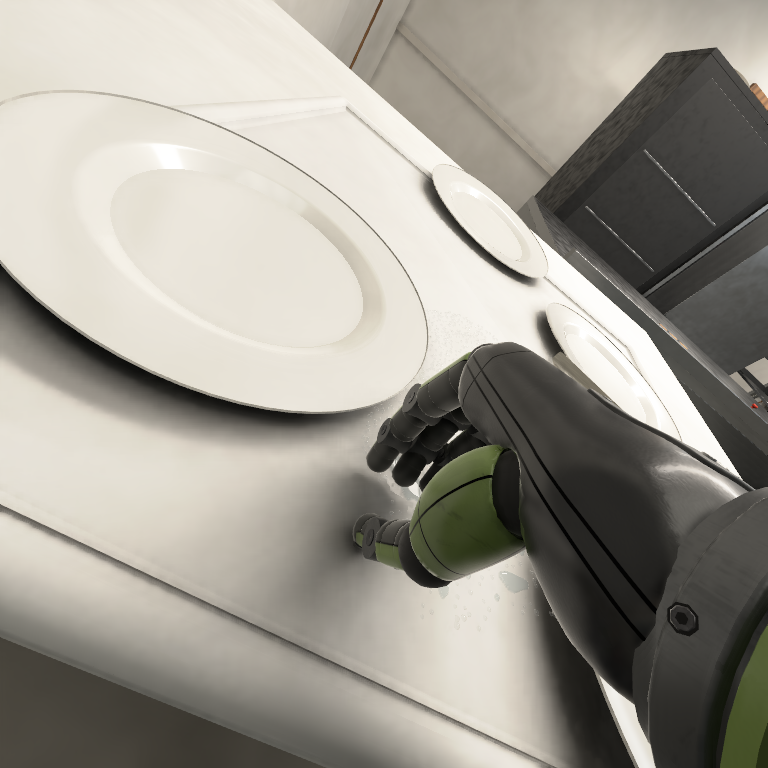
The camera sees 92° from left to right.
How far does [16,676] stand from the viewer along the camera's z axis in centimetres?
69.1

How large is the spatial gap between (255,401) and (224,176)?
21.9cm

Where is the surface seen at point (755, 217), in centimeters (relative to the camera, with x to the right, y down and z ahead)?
(233.3, -104.5, 233.4)

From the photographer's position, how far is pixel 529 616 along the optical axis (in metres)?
0.215

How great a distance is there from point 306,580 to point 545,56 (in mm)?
4089

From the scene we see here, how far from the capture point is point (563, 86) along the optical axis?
304.0 cm

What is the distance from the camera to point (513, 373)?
0.113 m

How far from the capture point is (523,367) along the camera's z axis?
0.376ft

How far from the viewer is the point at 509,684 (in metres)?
0.182

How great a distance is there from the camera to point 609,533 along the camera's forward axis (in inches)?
2.61

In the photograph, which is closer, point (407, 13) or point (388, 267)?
point (388, 267)

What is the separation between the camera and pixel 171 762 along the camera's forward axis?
737mm

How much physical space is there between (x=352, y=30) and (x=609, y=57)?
6.915ft

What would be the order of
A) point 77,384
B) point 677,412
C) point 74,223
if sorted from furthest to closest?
point 677,412 → point 74,223 → point 77,384

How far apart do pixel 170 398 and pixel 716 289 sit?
3537 millimetres

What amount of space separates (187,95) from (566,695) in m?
0.607

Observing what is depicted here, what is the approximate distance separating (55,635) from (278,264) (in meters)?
0.227

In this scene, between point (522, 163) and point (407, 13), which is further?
point (522, 163)

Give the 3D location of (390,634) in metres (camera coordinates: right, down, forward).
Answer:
(0.003, 0.110, 0.164)

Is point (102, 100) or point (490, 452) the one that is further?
point (102, 100)

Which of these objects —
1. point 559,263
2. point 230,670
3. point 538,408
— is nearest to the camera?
point 538,408

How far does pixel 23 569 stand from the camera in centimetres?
10.6

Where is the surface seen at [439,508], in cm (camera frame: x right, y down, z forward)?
(1.5, 3.5, 10.3)
